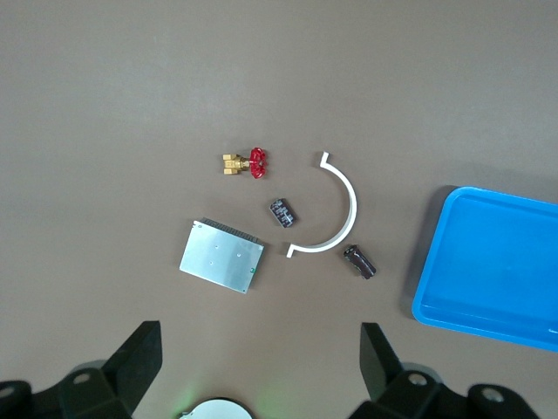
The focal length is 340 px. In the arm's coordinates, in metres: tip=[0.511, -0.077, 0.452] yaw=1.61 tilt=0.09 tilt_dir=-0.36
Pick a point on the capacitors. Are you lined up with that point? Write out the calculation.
Capacitors: at (282, 213)
Going straight down, the gripper lands at: (284, 206)
Offset right in the picture ≈ -0.003 m
Offset up in the picture ≈ -0.011 m
Picture right, in the arm's axes = (cos(yaw), sin(yaw)) = (cos(1.61), sin(1.61)) = (-0.039, 0.999)
Picture up, in the arm's axes = (-sin(yaw), cos(yaw)) = (-0.999, -0.039)
Move = offset right * picture right + offset up * picture up = -0.003 * (-0.039, 0.999) + (-0.011) * (-0.999, -0.039) = (0.011, -0.003) m
Goal = tip + move = (0.511, -0.077) + (0.011, -0.003) = (0.522, -0.080) m
Distance to move = sqrt(0.011^2 + (-0.003)^2) = 0.011 m
Lined up (within 0.02 m)? 0.011 < 0.02, so yes
